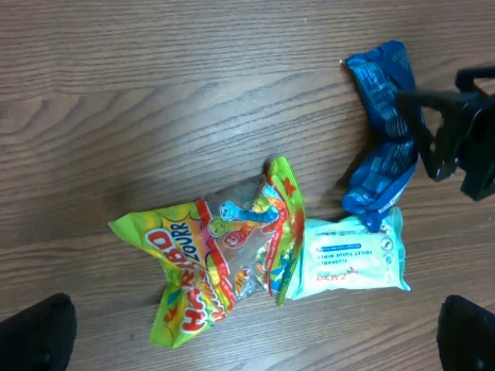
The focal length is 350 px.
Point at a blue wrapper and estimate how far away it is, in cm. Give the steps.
Pixel: (379, 67)
Opposite edges: (378, 229), (383, 45)
Size in the image = sqrt((383 - 378)**2 + (229 - 45)**2) = 184 px
Physical size ~ 17.6 cm
Distance = focal length * physical size / size in the image = 350 * 17.6 / 184 = 33.5 cm
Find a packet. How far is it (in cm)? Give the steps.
Pixel: (353, 256)
Opposite edges: (343, 220), (348, 289)
Size in the image = sqrt((348 - 343)**2 + (289 - 220)**2) = 69 px
Physical size ~ 6.7 cm
Distance = focal length * physical size / size in the image = 350 * 6.7 / 69 = 34.0 cm
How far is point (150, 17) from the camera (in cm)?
30.1
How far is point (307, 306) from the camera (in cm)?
36.5
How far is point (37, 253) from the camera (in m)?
0.31
